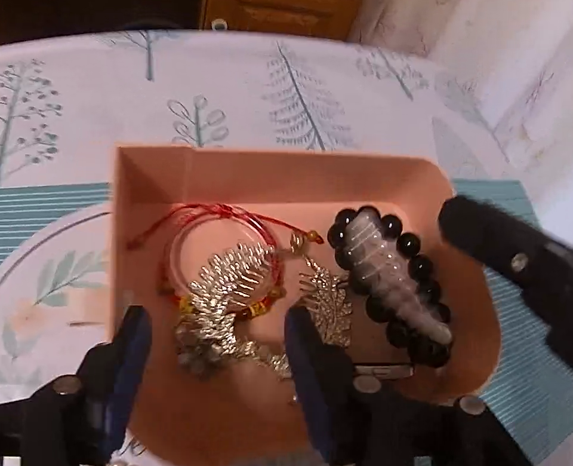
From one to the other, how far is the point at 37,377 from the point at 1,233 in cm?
8.2

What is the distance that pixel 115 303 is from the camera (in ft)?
0.39

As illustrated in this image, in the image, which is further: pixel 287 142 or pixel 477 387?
pixel 287 142

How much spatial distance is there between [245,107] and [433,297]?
0.572 ft

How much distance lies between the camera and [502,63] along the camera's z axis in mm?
430

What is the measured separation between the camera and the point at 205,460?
0.13m

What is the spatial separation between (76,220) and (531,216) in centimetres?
36.5

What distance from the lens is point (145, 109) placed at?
220 mm

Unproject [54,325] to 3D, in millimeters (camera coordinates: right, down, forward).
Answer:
(-109, 46, 146)

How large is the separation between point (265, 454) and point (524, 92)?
51.7 cm

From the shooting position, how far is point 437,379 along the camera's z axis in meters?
0.18

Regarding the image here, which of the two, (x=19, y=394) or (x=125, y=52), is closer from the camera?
(x=19, y=394)

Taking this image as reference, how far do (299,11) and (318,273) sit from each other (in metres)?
0.72

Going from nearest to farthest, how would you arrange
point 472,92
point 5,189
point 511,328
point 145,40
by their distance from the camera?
1. point 5,189
2. point 511,328
3. point 145,40
4. point 472,92

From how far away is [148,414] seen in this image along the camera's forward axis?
5.38 inches

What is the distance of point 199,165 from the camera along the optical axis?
0.17 m

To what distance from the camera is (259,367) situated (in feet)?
0.54

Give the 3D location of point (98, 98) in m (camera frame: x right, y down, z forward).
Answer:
(-0.126, -0.092, 0.215)

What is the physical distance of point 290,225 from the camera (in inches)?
8.16

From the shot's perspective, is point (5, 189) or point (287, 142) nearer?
point (5, 189)

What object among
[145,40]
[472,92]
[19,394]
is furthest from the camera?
[472,92]

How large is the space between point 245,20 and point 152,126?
62.1 centimetres

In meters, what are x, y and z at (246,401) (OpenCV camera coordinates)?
(-0.016, 0.078, 0.156)
